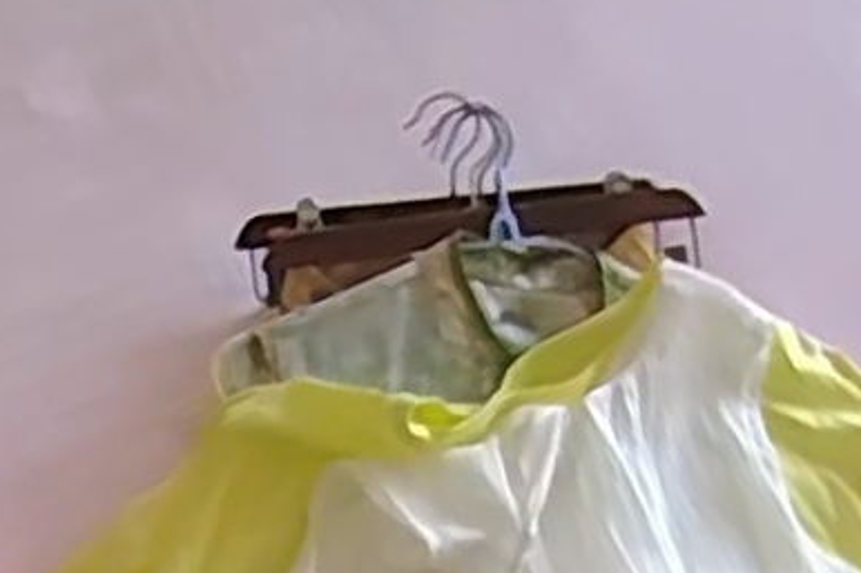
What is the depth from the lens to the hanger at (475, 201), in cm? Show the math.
Edges: (233, 245), (688, 192)
True size across the view ≈ 33.3 cm
Apparent size = √((688 - 233)² + (245 - 192)²) = 458 px
Focal length ≈ 1470 px
Distance from the camera = focal length × true size / apparent size = 1470 × 33.3 / 458 = 106.9 cm
